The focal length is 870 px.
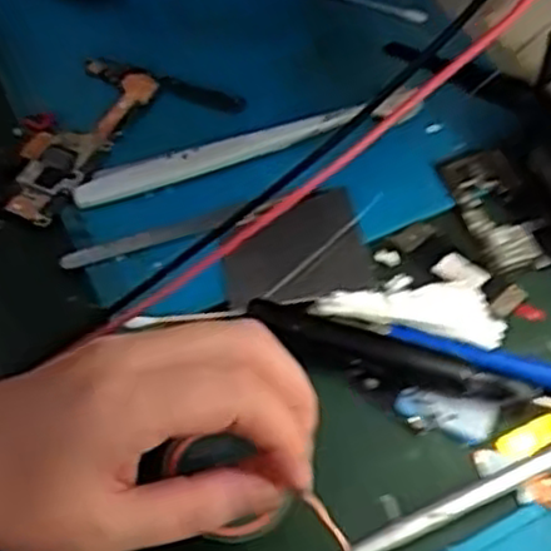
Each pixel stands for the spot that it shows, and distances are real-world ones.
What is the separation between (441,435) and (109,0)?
345 millimetres

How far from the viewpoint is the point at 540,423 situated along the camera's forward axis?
0.354m

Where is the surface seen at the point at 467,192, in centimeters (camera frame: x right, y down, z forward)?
(9.4, -4.1, 42.9)

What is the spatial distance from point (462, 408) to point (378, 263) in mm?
85

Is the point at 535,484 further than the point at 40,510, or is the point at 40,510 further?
the point at 535,484

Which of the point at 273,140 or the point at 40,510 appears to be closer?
the point at 40,510

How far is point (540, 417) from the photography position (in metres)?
0.355

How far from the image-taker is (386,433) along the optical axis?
37.1 cm

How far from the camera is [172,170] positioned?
0.439 meters

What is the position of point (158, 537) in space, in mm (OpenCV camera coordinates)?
(-39, 88, 287)

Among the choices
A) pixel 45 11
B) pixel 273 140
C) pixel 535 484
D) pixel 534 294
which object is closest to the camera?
pixel 535 484

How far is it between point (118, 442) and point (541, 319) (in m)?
0.207

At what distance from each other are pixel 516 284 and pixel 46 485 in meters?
0.228

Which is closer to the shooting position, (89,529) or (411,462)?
(89,529)

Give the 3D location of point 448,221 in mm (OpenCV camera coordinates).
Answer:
(84, -26, 422)

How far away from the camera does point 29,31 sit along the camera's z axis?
581mm

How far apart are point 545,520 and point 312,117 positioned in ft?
0.742

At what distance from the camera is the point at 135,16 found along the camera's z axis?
0.546 m

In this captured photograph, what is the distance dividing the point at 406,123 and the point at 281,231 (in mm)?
92

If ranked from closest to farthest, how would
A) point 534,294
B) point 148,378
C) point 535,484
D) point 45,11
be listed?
point 148,378 → point 535,484 → point 534,294 → point 45,11

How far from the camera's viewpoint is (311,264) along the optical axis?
394mm

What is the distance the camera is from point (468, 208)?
0.424 metres

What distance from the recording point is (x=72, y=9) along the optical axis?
1.803 feet
